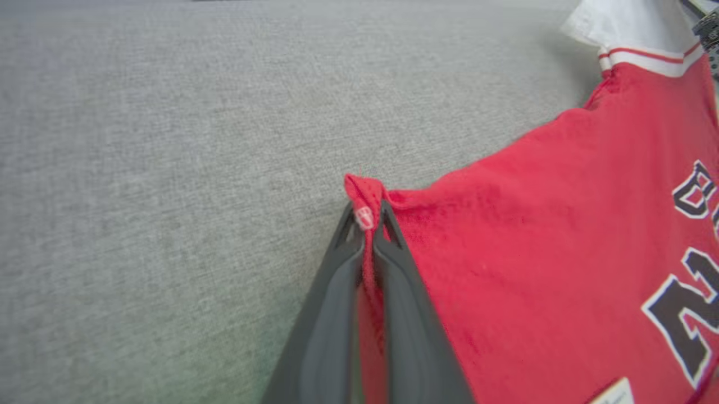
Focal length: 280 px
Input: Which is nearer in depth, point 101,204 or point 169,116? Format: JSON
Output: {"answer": "point 101,204"}
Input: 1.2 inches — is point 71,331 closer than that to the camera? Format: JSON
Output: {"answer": false}
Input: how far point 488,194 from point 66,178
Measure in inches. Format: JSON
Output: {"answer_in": 6.5}
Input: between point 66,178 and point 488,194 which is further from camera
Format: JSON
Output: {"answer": "point 488,194"}
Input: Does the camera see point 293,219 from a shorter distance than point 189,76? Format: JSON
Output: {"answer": true}
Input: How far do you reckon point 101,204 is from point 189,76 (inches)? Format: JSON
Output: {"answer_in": 2.7}
